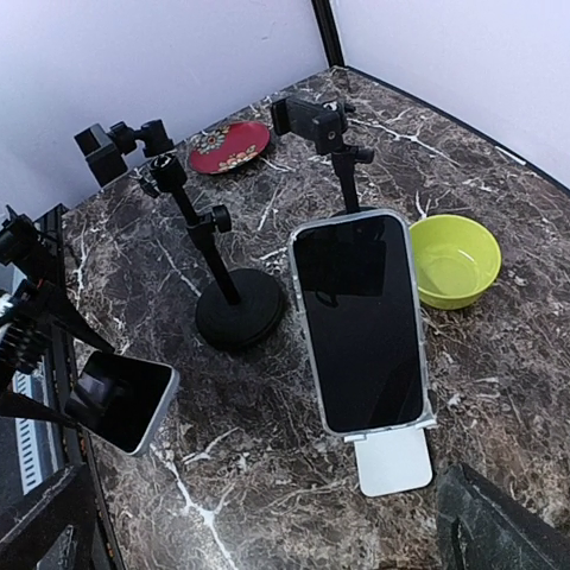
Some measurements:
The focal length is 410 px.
(1) If someone said the red disc is to the right of the phone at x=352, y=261 in this photo, would they be wrong?
Solution: yes
(2) Reading the picture upward from its lower edge, which comes last, the red disc or the phone?
Solution: the red disc
(3) Suppose the picture is shown in a mirror. Does the white stand at x=394, y=463 then appear on the right?
Solution: no
(4) To keep the red disc from colliding with the phone, which sideways direction in the image should it not be moved, left or right?
Solution: right
(5) If you kept only the pixel columns with index above width / 2, would the lime-green bowl at x=457, y=254 still be visible?
Solution: yes
(6) Between the white stand at x=394, y=463 and the image centre, which has the smaller pixel x-coordinate, the centre or the object?
Solution: the centre
